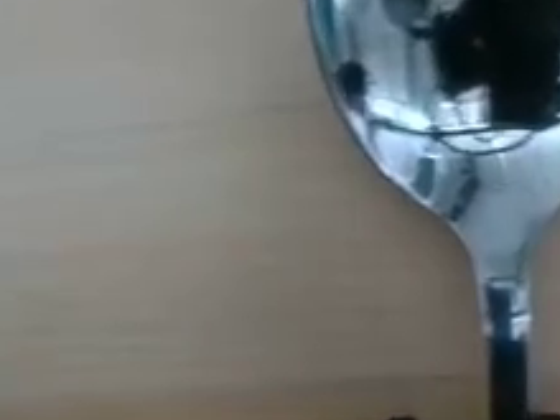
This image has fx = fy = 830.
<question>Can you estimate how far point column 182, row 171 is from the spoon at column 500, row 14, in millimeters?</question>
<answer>Best guess: 42 mm.</answer>
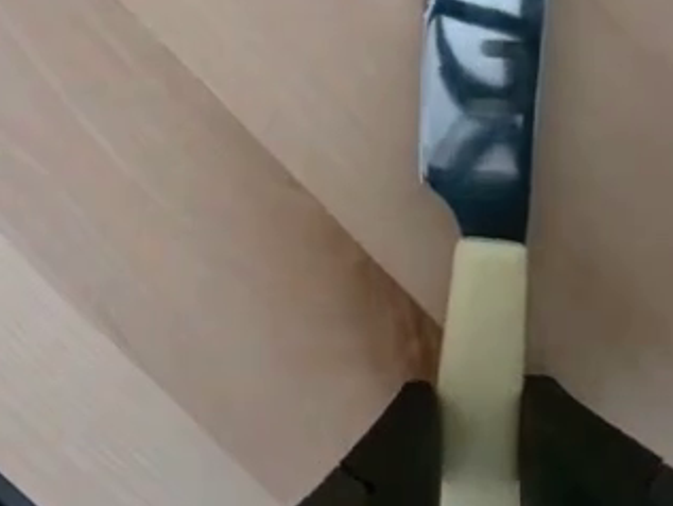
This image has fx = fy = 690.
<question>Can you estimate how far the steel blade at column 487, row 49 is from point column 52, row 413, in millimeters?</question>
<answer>Best guess: 98 mm.</answer>
